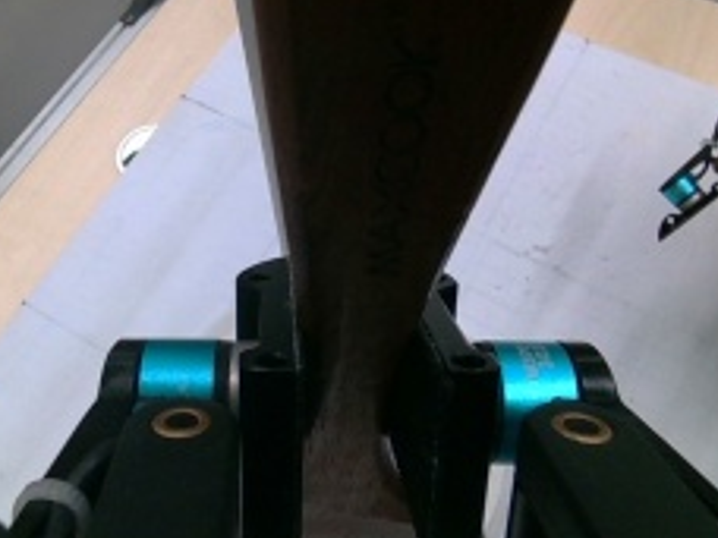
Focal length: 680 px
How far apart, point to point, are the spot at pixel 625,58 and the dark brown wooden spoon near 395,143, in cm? Roughly 54.9 cm in a straight line.
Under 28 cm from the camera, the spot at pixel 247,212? no
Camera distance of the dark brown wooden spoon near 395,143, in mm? 61 mm from the camera.
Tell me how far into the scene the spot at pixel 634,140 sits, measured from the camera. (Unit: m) Somewhere near 0.521 m.
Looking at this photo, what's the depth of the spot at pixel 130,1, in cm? I'd say 138.7 cm.
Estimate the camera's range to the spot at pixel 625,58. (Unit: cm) About 55.1 cm from the camera.
